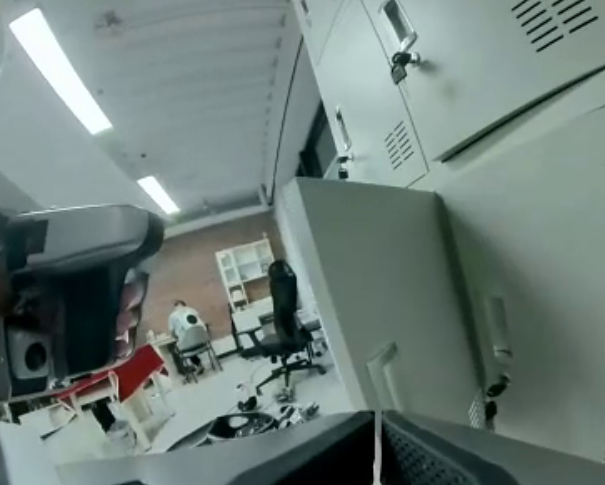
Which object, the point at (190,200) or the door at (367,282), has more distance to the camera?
the point at (190,200)

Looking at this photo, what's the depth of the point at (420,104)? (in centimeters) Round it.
approx. 30 centimeters

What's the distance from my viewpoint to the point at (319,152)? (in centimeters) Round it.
approx. 318 centimeters

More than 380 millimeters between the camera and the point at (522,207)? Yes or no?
no

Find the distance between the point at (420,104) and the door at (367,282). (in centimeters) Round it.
approx. 27 centimeters

